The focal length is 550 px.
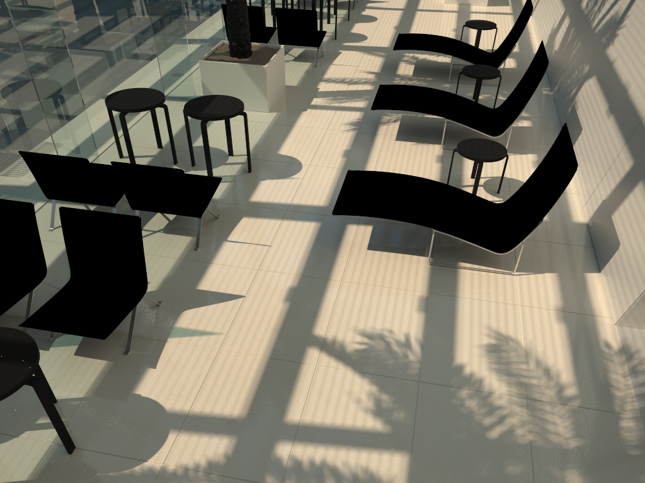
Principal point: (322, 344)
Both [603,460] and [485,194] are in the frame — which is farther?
[485,194]

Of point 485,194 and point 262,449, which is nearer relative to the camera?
point 262,449

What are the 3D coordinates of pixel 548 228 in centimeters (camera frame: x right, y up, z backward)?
(244, 124, -593)

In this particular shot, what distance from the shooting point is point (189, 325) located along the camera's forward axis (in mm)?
4733

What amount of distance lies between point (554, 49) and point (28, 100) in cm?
846

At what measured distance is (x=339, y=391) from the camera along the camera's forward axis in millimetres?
4216

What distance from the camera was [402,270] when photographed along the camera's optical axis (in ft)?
17.6

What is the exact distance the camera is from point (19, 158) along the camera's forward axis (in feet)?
18.5

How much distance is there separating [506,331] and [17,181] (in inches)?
200

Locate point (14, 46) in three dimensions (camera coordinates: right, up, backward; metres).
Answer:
(-3.01, 2.90, -5.36)

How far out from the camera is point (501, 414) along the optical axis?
4.07 metres

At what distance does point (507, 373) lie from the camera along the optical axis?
172 inches

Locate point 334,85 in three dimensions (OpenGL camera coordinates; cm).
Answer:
(20, 421, -896)

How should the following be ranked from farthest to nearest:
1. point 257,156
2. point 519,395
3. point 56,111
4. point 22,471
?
point 257,156, point 56,111, point 519,395, point 22,471

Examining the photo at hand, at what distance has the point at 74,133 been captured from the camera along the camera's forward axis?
19.7ft

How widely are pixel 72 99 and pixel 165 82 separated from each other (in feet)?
9.71

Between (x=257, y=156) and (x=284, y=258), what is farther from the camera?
(x=257, y=156)

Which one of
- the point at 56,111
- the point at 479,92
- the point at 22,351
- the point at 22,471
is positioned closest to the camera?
the point at 22,351

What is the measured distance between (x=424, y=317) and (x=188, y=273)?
227 centimetres

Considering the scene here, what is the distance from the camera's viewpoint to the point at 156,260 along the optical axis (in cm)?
542

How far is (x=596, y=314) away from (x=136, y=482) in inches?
160

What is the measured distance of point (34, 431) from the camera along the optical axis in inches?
154

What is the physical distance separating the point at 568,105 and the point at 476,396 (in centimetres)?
579
